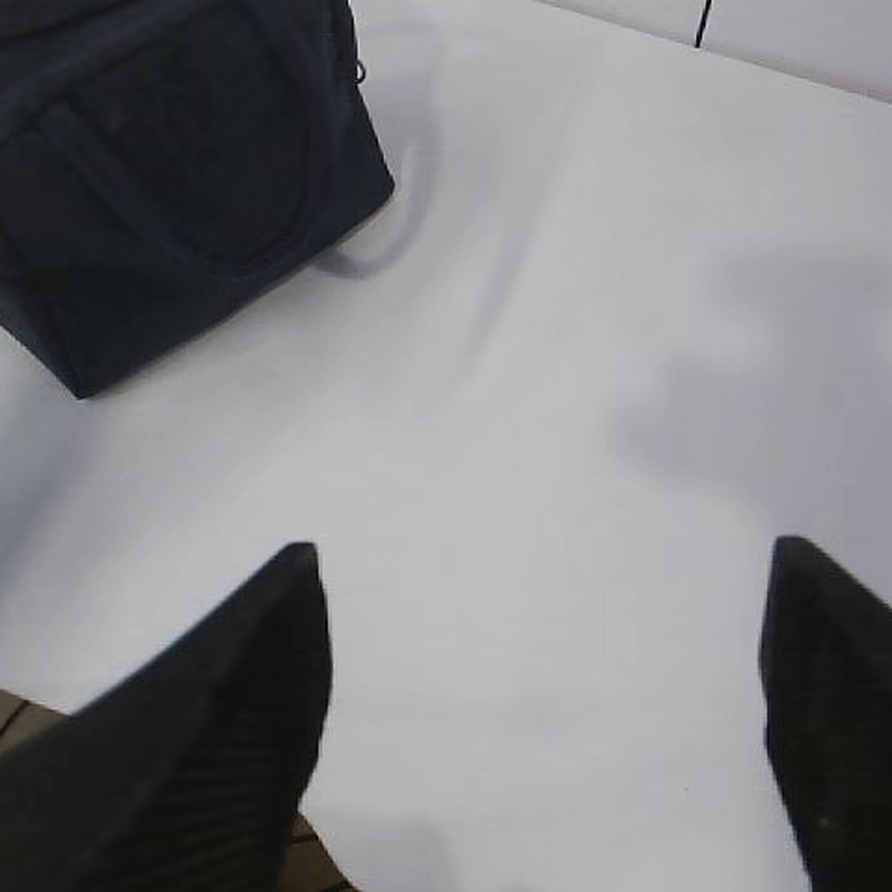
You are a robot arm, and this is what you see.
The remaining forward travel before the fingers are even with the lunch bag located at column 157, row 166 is 34.5 centimeters.
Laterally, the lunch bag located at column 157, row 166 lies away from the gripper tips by 17.3 centimeters to the left.
